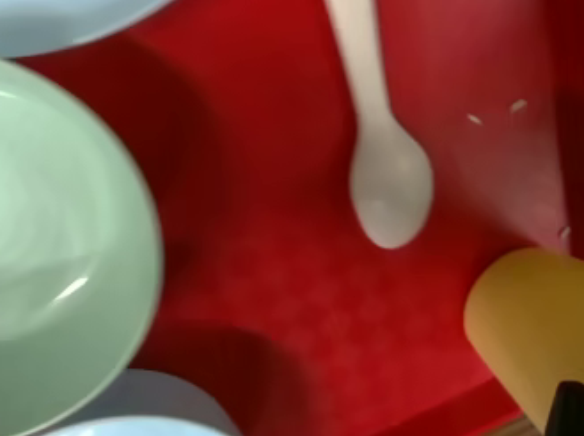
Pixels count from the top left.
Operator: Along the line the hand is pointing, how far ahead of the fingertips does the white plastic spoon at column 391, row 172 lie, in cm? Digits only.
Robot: 13.5
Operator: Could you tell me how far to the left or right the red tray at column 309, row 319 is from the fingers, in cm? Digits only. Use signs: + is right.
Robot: +1.6
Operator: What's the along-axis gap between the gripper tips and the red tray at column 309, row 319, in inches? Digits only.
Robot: 5.0
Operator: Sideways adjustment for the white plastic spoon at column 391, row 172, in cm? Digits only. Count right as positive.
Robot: +4.6
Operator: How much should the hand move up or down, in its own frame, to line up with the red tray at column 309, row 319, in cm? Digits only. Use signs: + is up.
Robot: -7.7
